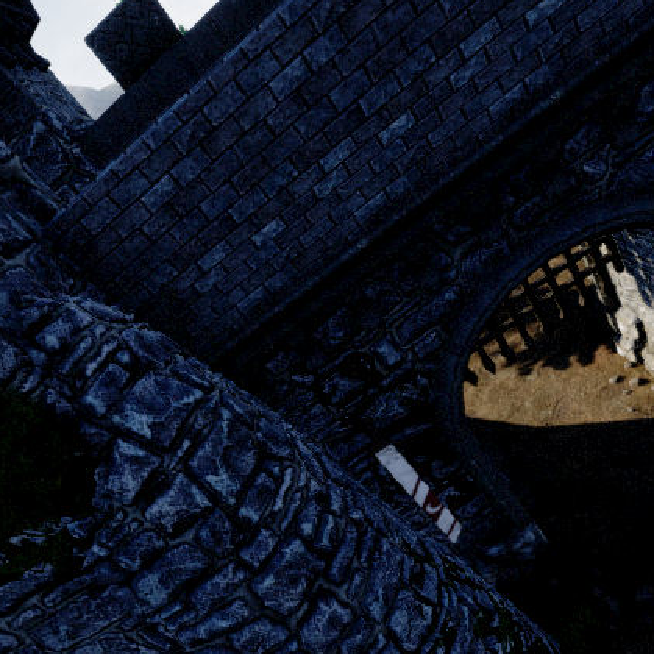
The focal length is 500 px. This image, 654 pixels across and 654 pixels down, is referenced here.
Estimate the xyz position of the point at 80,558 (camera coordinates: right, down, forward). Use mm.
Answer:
(-2313, 2170, 4299)

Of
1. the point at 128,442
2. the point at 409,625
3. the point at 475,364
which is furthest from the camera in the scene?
the point at 475,364

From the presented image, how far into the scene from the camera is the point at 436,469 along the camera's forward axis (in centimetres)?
920

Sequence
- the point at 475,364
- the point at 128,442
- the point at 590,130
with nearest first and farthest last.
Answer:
the point at 128,442, the point at 590,130, the point at 475,364

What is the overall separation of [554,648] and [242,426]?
25.4ft

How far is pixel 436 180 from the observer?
6454mm

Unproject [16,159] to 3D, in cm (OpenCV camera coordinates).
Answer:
(-368, -195, 585)

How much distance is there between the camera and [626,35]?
624 centimetres

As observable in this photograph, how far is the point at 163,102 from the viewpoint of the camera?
28.5ft

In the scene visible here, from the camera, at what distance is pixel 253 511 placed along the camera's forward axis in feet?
15.1

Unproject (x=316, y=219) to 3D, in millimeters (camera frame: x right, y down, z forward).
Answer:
(-158, -1287, 6333)

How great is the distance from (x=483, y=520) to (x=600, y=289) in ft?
21.8

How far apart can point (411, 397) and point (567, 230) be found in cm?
329

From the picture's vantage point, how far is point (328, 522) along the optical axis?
17.1 ft

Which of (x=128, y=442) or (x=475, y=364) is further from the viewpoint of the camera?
(x=475, y=364)

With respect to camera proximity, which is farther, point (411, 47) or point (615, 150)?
point (615, 150)

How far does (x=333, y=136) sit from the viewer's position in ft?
19.6

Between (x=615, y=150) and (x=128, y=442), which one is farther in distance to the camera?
(x=615, y=150)

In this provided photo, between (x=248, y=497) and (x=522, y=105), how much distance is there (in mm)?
5386

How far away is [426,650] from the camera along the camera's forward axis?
18.5ft

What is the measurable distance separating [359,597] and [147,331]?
3.68m

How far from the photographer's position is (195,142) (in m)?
5.70

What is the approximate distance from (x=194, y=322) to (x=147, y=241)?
1182mm
